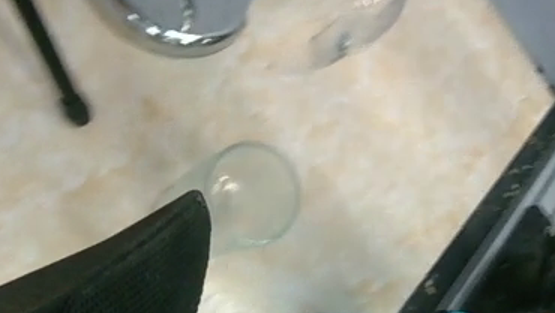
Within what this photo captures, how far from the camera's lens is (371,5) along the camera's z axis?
0.34m

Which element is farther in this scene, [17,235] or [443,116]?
[443,116]

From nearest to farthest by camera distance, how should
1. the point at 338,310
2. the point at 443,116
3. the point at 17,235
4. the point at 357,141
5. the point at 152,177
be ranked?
1. the point at 17,235
2. the point at 152,177
3. the point at 338,310
4. the point at 357,141
5. the point at 443,116

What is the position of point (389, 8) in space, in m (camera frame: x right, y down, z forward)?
(0.062, -0.082, 0.351)

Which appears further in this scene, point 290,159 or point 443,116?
point 443,116

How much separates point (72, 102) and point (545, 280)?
43.7 cm

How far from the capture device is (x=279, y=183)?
438 mm

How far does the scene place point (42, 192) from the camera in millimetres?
484

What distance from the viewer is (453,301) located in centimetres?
62.5

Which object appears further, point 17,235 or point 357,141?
point 357,141

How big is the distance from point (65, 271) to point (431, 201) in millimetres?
570

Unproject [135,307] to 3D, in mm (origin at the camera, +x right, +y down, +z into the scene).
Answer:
(-22, 24, 110)

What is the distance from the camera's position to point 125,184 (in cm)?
51.0

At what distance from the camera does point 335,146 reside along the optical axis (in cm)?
60.3

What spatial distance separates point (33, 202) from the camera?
480 millimetres

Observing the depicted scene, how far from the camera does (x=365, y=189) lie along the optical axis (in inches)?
23.95

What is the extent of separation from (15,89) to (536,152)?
55.3 centimetres

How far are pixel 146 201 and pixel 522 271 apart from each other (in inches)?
14.56

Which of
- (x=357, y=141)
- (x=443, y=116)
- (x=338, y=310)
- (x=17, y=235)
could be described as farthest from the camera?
(x=443, y=116)

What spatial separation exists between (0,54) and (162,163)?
0.14 meters

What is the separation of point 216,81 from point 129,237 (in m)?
0.45

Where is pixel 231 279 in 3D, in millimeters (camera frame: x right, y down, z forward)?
(-33, 96, 531)

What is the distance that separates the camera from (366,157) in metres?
0.62
